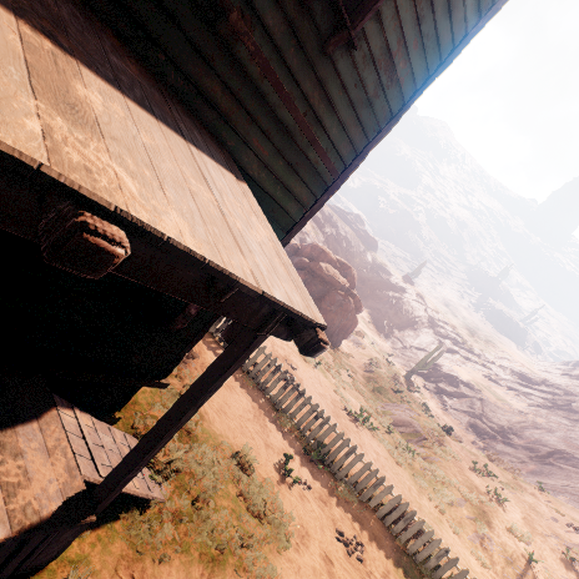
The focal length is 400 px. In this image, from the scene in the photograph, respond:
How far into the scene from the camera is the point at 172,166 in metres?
2.12

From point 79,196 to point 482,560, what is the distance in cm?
1675

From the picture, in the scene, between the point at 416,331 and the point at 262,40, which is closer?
the point at 262,40

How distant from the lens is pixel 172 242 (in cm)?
154

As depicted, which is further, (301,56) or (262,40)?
(301,56)

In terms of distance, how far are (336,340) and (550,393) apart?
3570 centimetres

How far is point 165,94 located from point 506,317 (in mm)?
88939

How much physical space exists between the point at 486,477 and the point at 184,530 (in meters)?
19.1

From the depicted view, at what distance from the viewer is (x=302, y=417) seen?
440 inches

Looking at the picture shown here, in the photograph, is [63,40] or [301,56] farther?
[301,56]

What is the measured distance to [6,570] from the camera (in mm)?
3176

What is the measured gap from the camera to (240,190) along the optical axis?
3345 mm

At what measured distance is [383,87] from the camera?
16.6 feet

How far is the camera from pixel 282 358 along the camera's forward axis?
50.2ft

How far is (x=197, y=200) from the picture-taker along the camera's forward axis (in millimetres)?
2138

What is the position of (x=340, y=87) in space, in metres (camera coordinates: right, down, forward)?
(0.54, -2.25, 4.66)

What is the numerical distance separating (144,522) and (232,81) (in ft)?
16.9

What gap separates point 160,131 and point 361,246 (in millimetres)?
63953

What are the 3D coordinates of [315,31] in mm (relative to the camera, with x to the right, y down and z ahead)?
(227, -2473, 4018)

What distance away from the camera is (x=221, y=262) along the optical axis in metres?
1.85

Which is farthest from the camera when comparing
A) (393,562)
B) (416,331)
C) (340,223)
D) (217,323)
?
(340,223)

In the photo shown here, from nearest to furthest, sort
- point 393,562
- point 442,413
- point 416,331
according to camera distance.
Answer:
1. point 393,562
2. point 442,413
3. point 416,331

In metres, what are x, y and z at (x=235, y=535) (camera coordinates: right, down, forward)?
(-0.84, 3.78, 5.87)
